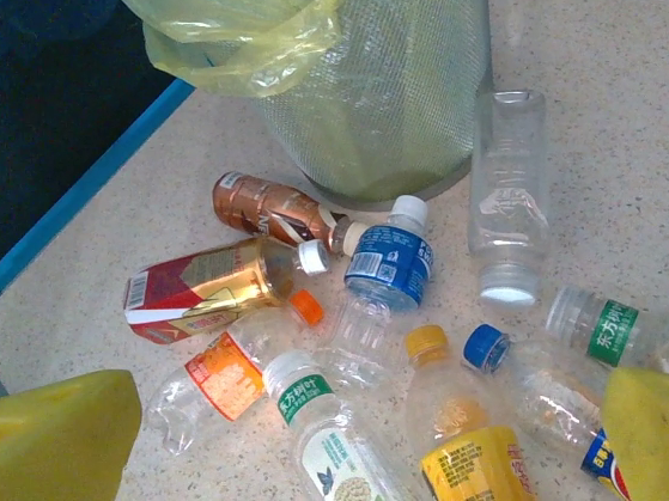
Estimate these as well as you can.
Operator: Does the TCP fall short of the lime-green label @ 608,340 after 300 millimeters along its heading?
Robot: No
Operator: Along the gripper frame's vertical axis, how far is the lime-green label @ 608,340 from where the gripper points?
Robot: Move 121 millimeters down.
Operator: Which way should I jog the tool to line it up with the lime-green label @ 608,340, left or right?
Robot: Should be right.
